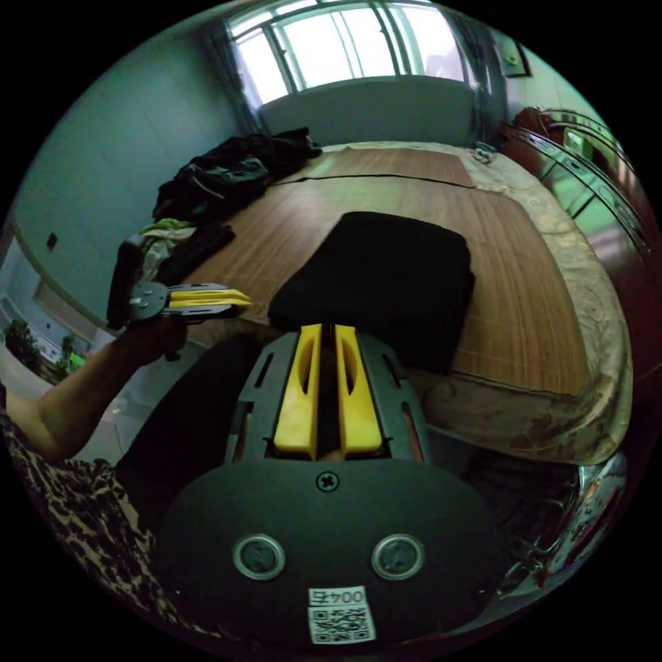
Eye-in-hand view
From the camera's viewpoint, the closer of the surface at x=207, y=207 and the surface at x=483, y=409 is the surface at x=483, y=409.
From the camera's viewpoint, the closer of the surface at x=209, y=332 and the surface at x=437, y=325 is the surface at x=437, y=325.
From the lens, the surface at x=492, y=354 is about 22.3 centimeters away.
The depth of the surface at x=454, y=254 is 25.6 centimeters.
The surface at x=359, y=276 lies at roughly 29.7 centimeters from the camera.
